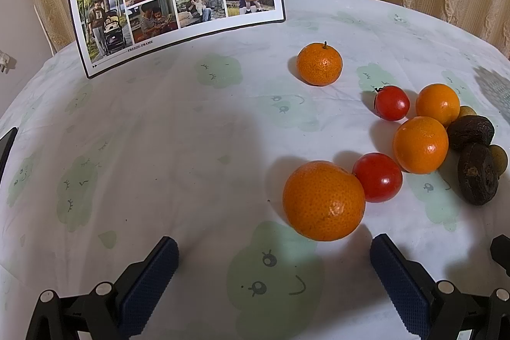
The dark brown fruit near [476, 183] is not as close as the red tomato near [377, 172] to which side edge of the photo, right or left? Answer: left
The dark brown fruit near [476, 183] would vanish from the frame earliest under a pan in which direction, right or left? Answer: left
